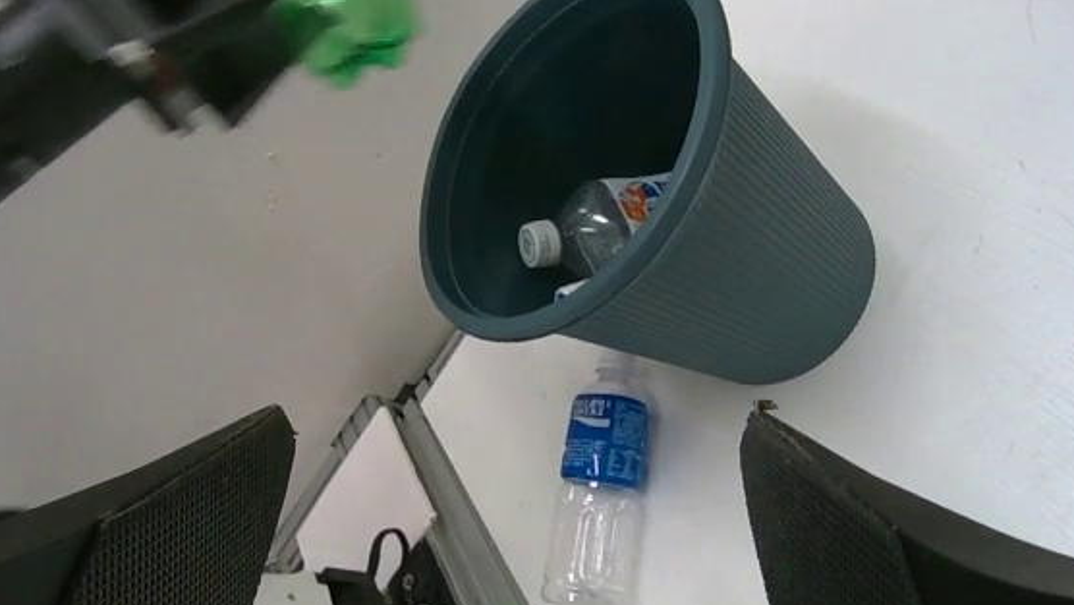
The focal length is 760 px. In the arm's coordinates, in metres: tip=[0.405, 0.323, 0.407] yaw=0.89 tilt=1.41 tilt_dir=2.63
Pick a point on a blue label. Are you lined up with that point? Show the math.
Blue label: pixel (609, 428)
Spot straight below the gripper: (1052, 597)
Gap right in the picture ≈ -0.258 m
Gap up in the picture ≈ 0.141 m
Picture right, in the arm's axes = (cos(yaw), sin(yaw)) = (cos(0.89), sin(0.89)) = (0.629, 0.777)
Picture up, in the arm's axes = (-sin(yaw), cos(yaw)) = (-0.777, 0.629)
Move = gap right × picture right + gap up × picture up = -0.258 × (0.629, 0.777) + 0.141 × (-0.777, 0.629) = (-0.272, -0.112) m
Goal = tip + move = (0.405, 0.323) + (-0.272, -0.112) = (0.133, 0.211) m
Distance to move = √((-0.272)² + (-0.112)²) = 0.294 m
Lined up (within 0.02 m)? 0.294 ≥ 0.02, so no
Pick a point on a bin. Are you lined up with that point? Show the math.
Bin: pixel (609, 80)
Spot straight below the gripper: (1052, 597)
Gap right in the picture ≈ -0.140 m
Gap up in the picture ≈ 0.327 m
Picture right, in the arm's axes = (cos(yaw), sin(yaw)) = (cos(0.89), sin(0.89)) = (0.629, 0.777)
Picture up, in the arm's axes = (-sin(yaw), cos(yaw)) = (-0.777, 0.629)
Move = gap right × picture right + gap up × picture up = -0.140 × (0.629, 0.777) + 0.327 × (-0.777, 0.629) = (-0.342, 0.097) m
Goal = tip + move = (0.405, 0.323) + (-0.342, 0.097) = (0.063, 0.420) m
Distance to move = √((-0.342)² + 0.097²) = 0.355 m
Lined up (within 0.02 m)? 0.355 ≥ 0.02, so no
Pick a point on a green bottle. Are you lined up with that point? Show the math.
Green bottle: pixel (346, 18)
Spot straight below the gripper: (1052, 597)
Gap right in the picture ≈ -0.136 m
Gap up in the picture ≈ 0.228 m
Picture right, in the arm's axes = (cos(yaw), sin(yaw)) = (cos(0.89), sin(0.89)) = (0.629, 0.777)
Picture up, in the arm's axes = (-sin(yaw), cos(yaw)) = (-0.777, 0.629)
Move = gap right × picture right + gap up × picture up = -0.136 × (0.629, 0.777) + 0.228 × (-0.777, 0.629) = (-0.263, 0.038) m
Goal = tip + move = (0.405, 0.323) + (-0.263, 0.038) = (0.142, 0.361) m
Distance to move = √((-0.263)² + 0.038²) = 0.266 m
Lined up (within 0.02 m)? 0.266 ≥ 0.02, so no
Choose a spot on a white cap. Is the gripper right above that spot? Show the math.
White cap: pixel (539, 240)
Spot straight below the gripper: (1052, 597)
Gap right in the picture ≈ -0.197 m
Gap up in the picture ≈ 0.220 m
Picture right, in the arm's axes = (cos(yaw), sin(yaw)) = (cos(0.89), sin(0.89)) = (0.629, 0.777)
Picture up, in the arm's axes = (-sin(yaw), cos(yaw)) = (-0.777, 0.629)
Move = gap right × picture right + gap up × picture up = -0.197 × (0.629, 0.777) + 0.220 × (-0.777, 0.629) = (-0.295, -0.015) m
Goal = tip + move = (0.405, 0.323) + (-0.295, -0.015) = (0.110, 0.308) m
Distance to move = √((-0.295)² + (-0.015)²) = 0.295 m
Lined up (within 0.02 m)? 0.295 ≥ 0.02, so no
